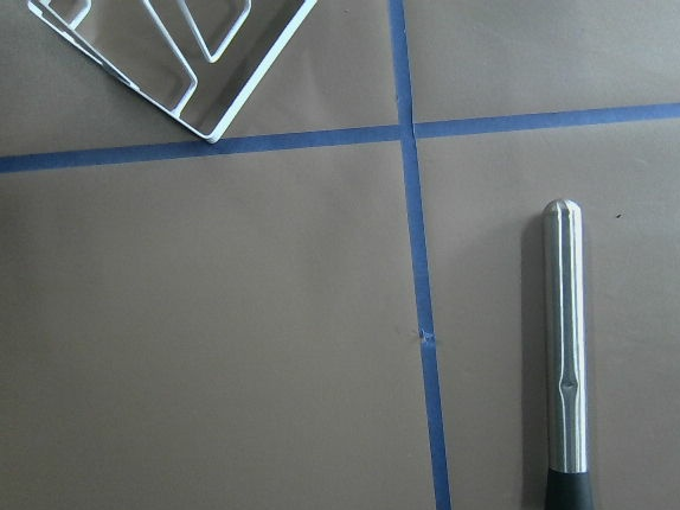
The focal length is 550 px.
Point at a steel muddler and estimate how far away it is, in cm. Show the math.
Location: (568, 378)
Endpoints: (548, 364), (587, 364)
Span in the image = 587 - 548 = 39 px
Actual span ≈ 2.4 cm
Distance from the camera = focal length · actual span / span in the image = 550 · 2.4 / 39 = 33.8 cm
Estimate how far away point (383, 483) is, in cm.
35.8
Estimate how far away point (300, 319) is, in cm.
35.0
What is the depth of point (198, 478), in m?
0.348
